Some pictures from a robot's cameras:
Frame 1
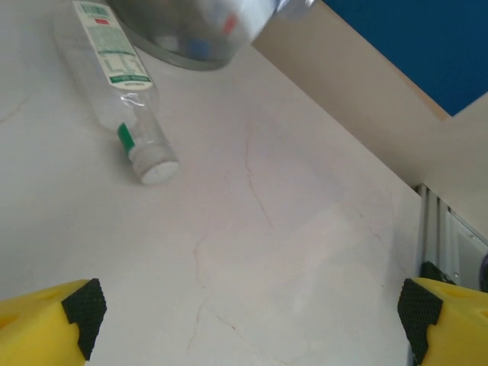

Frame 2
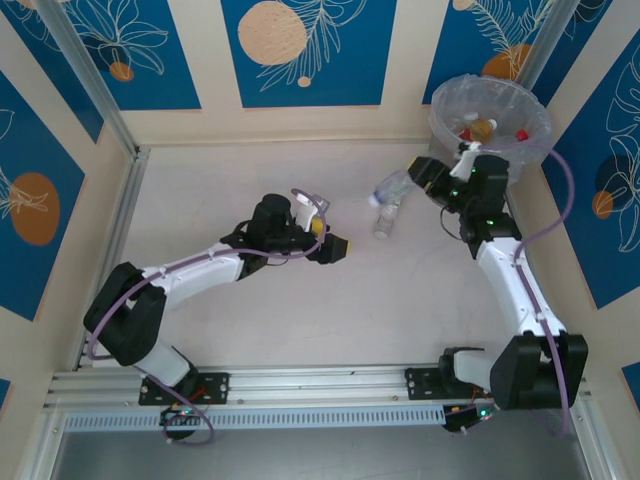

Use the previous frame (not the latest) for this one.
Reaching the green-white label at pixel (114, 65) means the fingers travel 12.5 cm to the left, 5.0 cm up and 23.0 cm forward.
